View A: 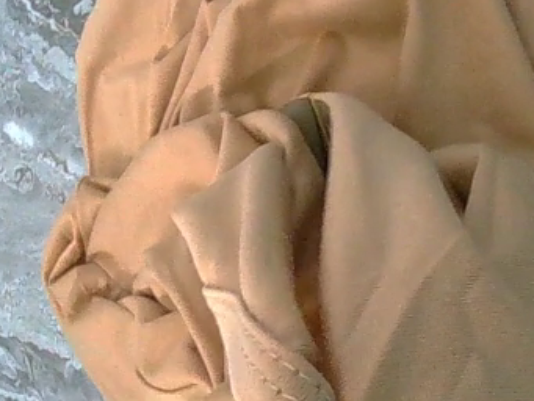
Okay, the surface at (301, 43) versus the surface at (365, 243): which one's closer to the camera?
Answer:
The surface at (365, 243)
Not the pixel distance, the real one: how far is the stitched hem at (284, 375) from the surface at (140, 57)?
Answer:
23.1 cm
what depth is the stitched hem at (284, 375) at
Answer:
8.3 cm
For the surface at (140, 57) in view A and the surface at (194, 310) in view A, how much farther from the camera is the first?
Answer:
9.5 cm
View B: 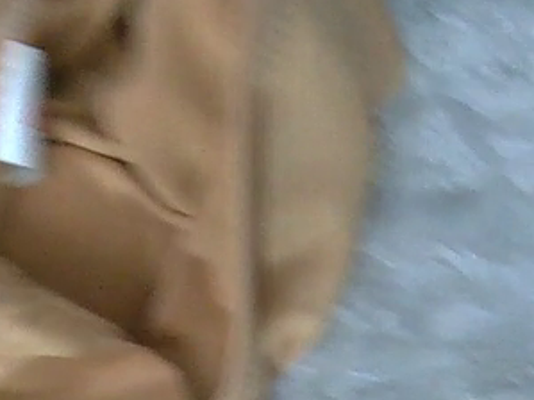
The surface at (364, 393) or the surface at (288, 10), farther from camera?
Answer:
The surface at (364, 393)
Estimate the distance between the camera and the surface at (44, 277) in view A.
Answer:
33.0 cm
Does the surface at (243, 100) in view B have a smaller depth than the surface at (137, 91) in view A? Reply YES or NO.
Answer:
YES
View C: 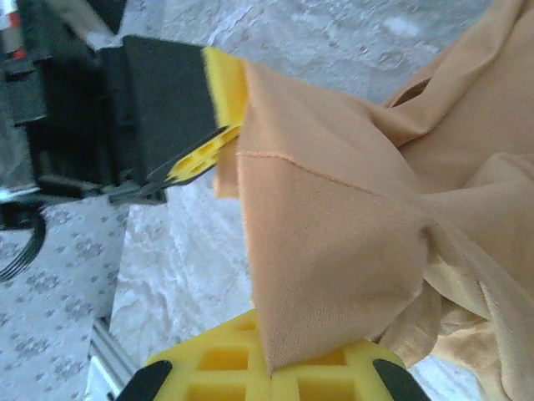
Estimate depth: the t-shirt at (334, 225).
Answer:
7.6 cm
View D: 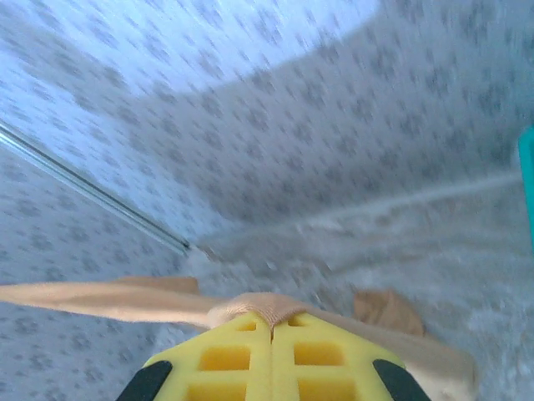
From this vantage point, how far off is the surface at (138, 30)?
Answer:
49.2 cm
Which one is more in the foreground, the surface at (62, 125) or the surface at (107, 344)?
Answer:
The surface at (62, 125)
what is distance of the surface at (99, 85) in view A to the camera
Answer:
30.8 cm
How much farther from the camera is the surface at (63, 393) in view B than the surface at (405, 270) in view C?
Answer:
6.6 cm
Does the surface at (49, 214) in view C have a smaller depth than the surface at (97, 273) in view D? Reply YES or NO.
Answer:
YES
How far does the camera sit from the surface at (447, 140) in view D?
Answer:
55.7 cm
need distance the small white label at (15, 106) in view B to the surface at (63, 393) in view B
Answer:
6.3 cm
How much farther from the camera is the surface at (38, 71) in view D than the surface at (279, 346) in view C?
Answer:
52.6 cm
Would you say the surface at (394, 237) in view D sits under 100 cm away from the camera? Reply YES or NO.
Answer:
YES
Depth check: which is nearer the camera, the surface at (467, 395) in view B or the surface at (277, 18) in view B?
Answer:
The surface at (277, 18) in view B
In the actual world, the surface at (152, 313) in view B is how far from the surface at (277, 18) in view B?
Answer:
7.1 cm
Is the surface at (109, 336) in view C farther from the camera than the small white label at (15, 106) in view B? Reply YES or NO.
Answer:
YES
